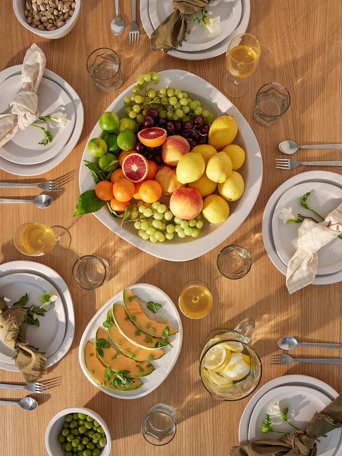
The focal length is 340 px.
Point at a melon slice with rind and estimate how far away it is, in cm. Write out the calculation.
Position in the image: (100, 370)
Edges: (84, 355), (130, 390)
Apparent size = sqrt((130 - 84)^2 + (390 - 355)^2) = 58 px
True size ≈ 13.5 cm
Depth = focal length * true size / apparent size = 340 * 13.5 / 58 = 79.1 cm
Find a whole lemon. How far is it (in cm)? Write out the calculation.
Position in the image: (222, 131)
Edges: (214, 147), (231, 115)
Apparent size = sqrt((231 - 214)^2 + (147 - 115)^2) = 36 px
True size ≈ 7.9 cm
Depth = focal length * true size / apparent size = 340 * 7.9 / 36 = 74.6 cm
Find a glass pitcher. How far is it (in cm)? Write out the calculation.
Position in the image: (241, 348)
Edges: (225, 400), (241, 321)
Apparent size = sqrt((241 - 225)^2 + (400 - 321)^2) = 81 px
True size ≈ 16.9 cm
Depth = focal length * true size / apparent size = 340 * 16.9 / 81 = 70.9 cm
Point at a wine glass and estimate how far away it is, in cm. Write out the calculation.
Position in the image: (241, 64)
Edges: (232, 96), (248, 33)
Apparent size = sqrt((248 - 232)^2 + (96 - 33)^2) = 65 px
True size ≈ 15.0 cm
Depth = focal length * true size / apparent size = 340 * 15.0 / 65 = 78.5 cm
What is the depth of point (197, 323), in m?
0.808
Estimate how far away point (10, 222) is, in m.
0.843
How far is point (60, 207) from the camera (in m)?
0.837
